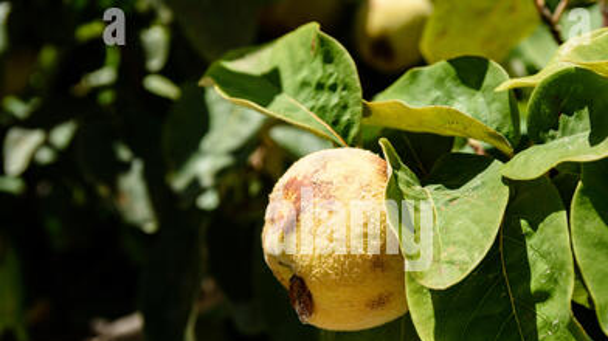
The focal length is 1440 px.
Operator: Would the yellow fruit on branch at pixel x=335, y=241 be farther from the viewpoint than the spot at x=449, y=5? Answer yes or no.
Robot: No.
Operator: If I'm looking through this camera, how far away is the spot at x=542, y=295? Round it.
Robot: Approx. 56 cm.
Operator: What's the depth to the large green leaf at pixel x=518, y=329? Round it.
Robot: Approx. 56 cm.
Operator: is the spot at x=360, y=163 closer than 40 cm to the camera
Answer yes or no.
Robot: No.
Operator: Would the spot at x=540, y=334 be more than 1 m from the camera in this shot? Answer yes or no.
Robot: No.
